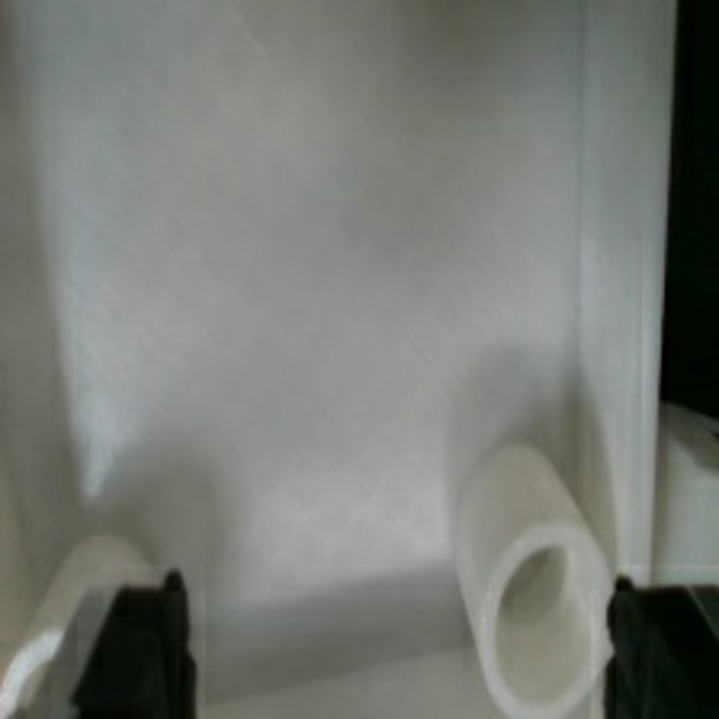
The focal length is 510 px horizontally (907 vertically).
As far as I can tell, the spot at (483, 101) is 12.7 centimeters from the camera.
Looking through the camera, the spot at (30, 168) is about 12.2 centimeters away.
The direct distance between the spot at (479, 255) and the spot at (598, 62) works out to 3.9 centimeters.
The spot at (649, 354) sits 13.3 centimeters from the camera.
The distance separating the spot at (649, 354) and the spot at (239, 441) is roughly 11.0 centimeters.
